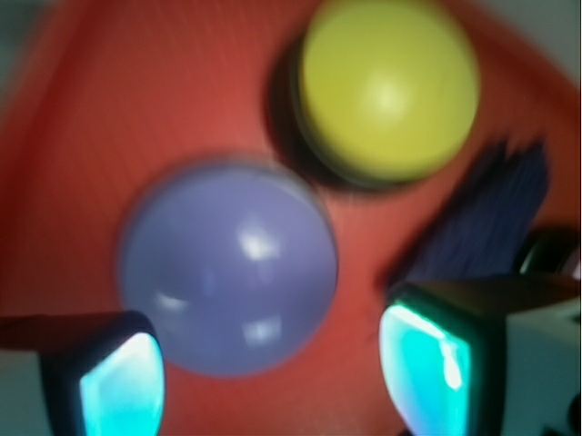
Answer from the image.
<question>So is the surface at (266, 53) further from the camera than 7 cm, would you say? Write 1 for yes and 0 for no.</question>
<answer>1</answer>
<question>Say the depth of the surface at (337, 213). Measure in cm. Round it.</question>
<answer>14 cm</answer>
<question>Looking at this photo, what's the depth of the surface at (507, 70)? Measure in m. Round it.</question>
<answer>0.15 m</answer>
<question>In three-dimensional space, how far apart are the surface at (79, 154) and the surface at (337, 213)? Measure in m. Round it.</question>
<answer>0.12 m</answer>
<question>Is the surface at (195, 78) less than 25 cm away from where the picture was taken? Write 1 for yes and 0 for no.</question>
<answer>1</answer>
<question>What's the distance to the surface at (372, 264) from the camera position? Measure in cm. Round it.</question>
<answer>14 cm</answer>
